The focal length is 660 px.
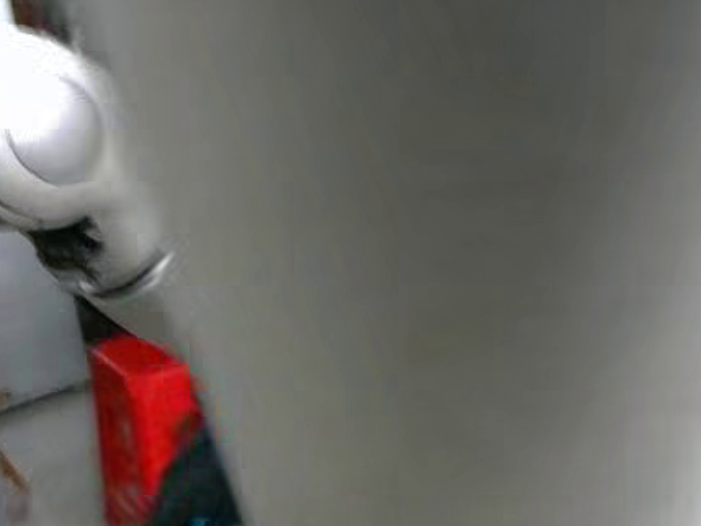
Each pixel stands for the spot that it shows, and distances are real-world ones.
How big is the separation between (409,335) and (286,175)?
15mm

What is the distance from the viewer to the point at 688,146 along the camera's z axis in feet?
0.144

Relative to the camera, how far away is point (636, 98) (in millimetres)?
43

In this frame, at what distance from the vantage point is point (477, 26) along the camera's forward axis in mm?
42

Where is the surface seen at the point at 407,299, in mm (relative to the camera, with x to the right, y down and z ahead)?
(4, 3, 50)

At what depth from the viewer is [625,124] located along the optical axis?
4.3cm

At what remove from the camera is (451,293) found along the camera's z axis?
1.92 inches

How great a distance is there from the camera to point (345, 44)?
0.044 m

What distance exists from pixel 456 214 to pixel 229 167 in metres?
0.018

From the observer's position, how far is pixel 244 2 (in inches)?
1.85

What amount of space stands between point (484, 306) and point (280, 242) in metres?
0.016

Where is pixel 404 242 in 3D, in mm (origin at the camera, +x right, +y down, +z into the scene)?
(4, -2, 48)

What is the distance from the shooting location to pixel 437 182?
0.150 ft

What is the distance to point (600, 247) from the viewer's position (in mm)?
46

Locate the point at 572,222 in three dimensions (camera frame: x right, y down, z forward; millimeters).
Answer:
(16, -3, 46)
